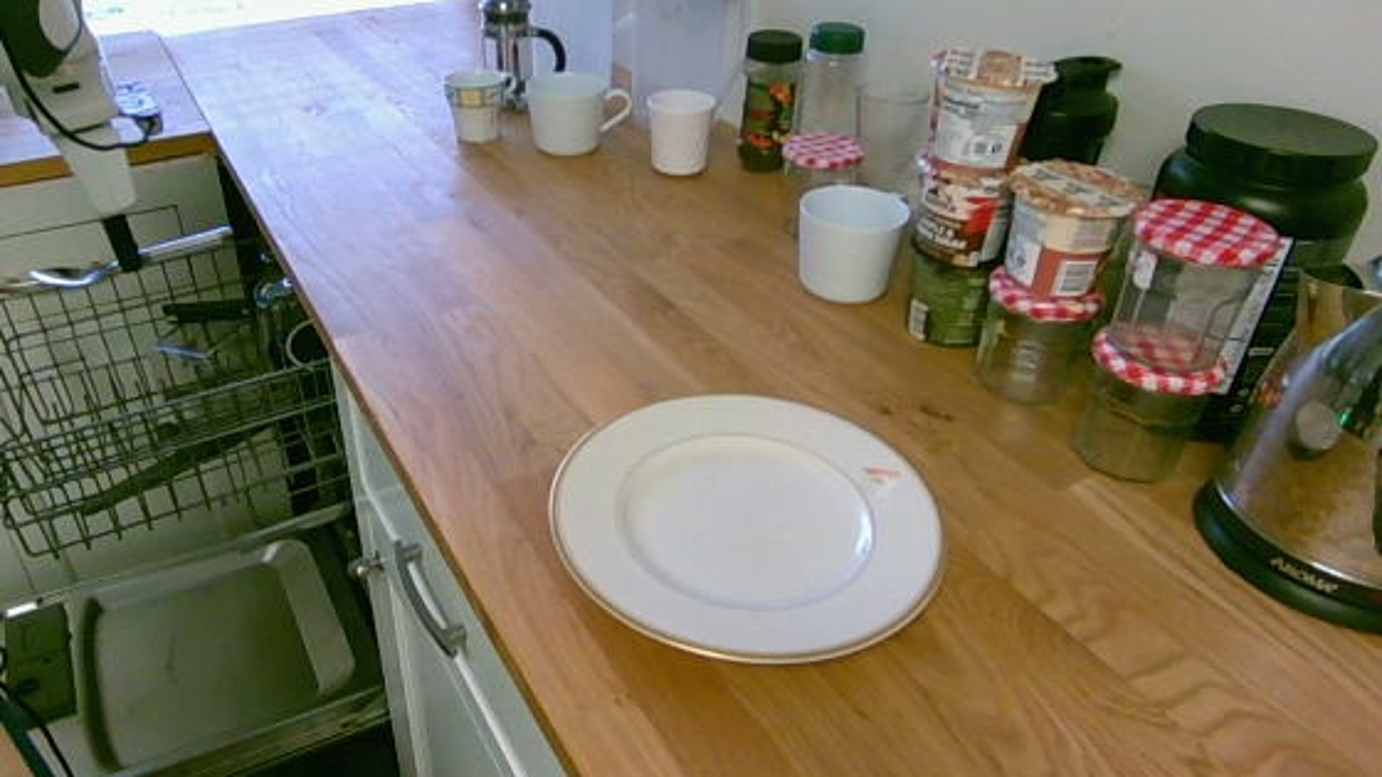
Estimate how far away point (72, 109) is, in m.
0.81
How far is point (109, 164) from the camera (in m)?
0.84
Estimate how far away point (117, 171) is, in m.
0.84
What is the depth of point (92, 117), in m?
0.82
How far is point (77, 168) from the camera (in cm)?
82.7
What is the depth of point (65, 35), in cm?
77.3
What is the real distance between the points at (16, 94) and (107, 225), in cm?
15.0
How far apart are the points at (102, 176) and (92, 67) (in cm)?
10.3
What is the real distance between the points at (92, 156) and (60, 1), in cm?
12.9
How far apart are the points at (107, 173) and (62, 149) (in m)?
0.04
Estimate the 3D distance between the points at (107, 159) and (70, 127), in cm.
3.8
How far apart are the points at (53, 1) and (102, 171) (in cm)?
14.5
